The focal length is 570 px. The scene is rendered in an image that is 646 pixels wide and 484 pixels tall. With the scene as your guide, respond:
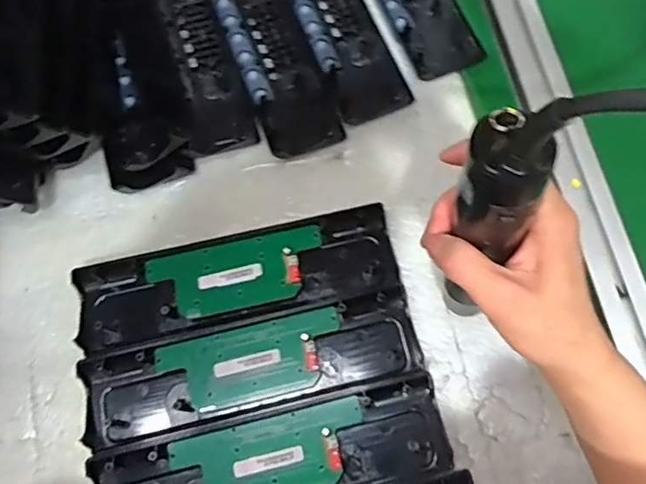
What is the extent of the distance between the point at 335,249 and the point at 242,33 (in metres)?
0.228

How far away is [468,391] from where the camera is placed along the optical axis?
1.382ft

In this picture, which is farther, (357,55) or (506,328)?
(357,55)

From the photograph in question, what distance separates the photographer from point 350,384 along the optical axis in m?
0.425

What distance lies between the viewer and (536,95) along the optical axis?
51.1 centimetres

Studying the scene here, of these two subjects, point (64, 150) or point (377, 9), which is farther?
point (377, 9)

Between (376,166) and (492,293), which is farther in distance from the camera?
(376,166)

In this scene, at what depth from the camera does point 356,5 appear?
1.774 ft

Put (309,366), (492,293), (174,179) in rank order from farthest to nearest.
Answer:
(174,179)
(309,366)
(492,293)

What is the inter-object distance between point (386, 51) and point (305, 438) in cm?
33.6

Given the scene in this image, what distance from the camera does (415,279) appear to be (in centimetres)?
45.3

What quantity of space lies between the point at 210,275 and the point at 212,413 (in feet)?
0.337

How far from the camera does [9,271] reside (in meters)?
0.483

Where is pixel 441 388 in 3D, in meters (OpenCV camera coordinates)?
(0.088, 0.108, 0.422)

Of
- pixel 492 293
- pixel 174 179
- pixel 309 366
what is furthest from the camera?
pixel 174 179

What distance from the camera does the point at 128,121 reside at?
1.582ft

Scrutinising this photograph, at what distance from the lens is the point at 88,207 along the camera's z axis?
19.59 inches

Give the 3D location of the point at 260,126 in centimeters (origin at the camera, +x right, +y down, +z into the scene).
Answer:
(-5.3, -9.9, 49.3)

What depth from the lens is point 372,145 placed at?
494 millimetres

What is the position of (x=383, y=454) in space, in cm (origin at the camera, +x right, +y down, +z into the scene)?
(4.3, 15.1, 40.7)

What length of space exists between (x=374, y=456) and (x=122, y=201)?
29.2 cm

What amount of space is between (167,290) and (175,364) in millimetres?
61

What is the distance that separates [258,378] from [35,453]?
172 mm
